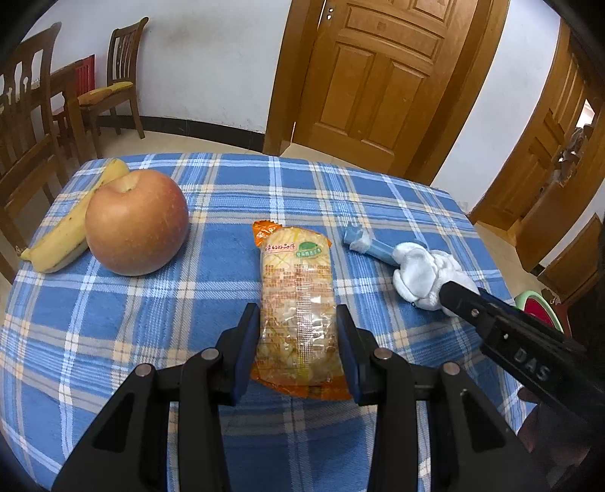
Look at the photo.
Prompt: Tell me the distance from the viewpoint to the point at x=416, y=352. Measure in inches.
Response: About 5.6 in.

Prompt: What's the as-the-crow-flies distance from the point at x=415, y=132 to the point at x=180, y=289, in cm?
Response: About 144.1 cm.

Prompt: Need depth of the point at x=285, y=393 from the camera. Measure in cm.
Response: About 10.1 cm.

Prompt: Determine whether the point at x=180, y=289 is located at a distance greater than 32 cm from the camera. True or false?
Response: False.

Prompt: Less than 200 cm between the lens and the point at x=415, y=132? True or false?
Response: True.

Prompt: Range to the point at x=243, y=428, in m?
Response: About 0.094 m.

